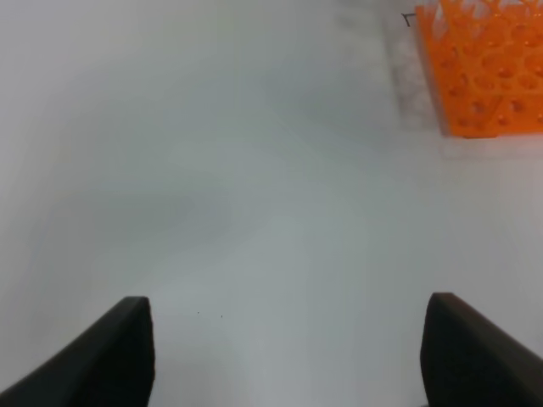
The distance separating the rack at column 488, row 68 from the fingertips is 15.1 in.
